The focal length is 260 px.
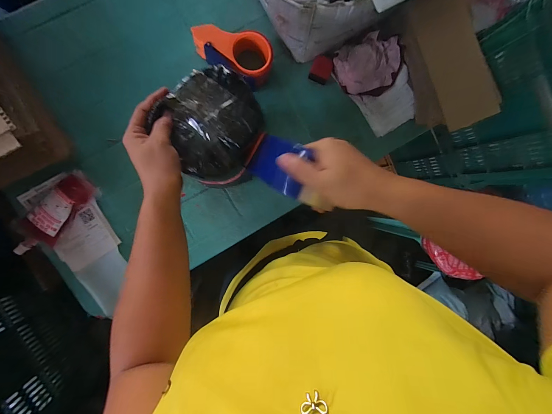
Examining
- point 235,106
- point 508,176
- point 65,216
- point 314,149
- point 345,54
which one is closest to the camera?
point 314,149

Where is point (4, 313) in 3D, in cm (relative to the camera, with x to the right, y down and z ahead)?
(-56.5, 22.2, 53.4)

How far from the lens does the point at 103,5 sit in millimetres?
517

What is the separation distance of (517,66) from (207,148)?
0.620 metres

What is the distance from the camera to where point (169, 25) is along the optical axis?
551mm

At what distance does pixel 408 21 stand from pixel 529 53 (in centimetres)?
22.9

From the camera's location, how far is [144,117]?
322 millimetres

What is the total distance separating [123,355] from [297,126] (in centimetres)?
49.5

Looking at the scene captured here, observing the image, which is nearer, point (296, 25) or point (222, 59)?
point (296, 25)

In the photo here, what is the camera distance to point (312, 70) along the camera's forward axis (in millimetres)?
547

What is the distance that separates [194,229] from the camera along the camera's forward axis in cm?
55.6

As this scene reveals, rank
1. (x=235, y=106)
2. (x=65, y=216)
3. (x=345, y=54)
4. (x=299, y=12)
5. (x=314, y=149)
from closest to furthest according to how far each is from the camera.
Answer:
(x=314, y=149) < (x=235, y=106) < (x=299, y=12) < (x=65, y=216) < (x=345, y=54)

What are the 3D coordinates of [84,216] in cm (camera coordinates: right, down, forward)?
(-38.9, 1.9, 52.2)

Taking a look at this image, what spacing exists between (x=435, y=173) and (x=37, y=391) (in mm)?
1174

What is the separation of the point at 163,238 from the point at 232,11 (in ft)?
1.714

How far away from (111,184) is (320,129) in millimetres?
483

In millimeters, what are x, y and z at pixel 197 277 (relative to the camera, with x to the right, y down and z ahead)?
(-168, 151, 548)

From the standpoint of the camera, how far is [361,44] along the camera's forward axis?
0.550 m

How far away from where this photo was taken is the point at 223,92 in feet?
1.093

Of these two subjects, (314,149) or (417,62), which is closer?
(314,149)

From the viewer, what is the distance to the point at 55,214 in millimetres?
491

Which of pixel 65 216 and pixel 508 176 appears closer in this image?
pixel 65 216

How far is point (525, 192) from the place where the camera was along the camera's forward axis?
101.6 cm
